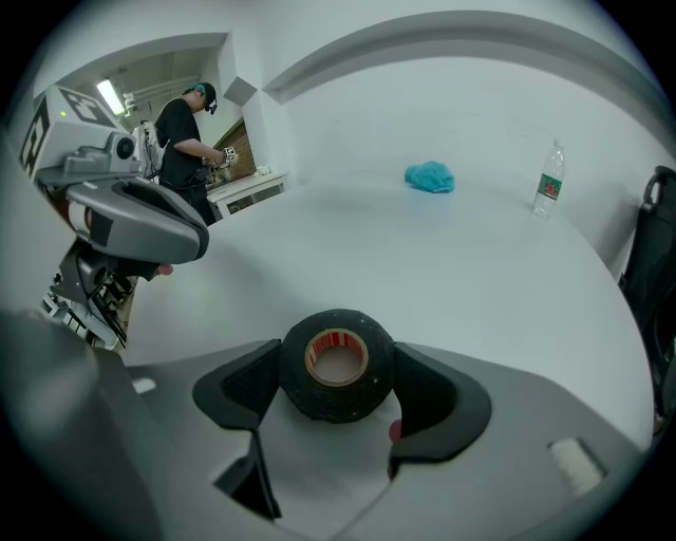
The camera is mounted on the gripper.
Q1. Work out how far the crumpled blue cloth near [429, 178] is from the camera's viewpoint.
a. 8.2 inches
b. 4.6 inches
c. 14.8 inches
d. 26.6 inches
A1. c

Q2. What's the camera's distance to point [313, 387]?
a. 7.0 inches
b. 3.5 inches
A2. b

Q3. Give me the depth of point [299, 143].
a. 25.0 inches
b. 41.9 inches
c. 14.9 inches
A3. b

